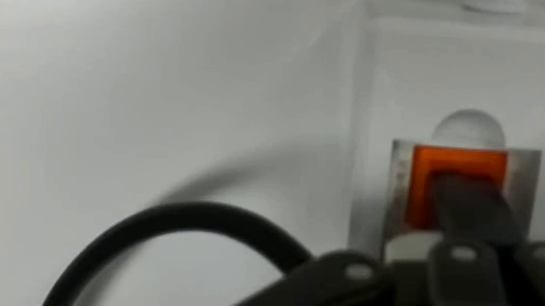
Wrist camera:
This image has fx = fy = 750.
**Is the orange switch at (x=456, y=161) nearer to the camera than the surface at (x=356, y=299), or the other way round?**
surface at (x=356, y=299)

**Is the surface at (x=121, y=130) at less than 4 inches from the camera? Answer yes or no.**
no

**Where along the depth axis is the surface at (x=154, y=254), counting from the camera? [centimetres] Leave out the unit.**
21.9

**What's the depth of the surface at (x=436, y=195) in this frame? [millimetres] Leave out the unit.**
155

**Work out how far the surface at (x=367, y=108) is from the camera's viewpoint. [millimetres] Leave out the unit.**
171

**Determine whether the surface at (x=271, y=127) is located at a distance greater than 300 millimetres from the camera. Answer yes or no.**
no

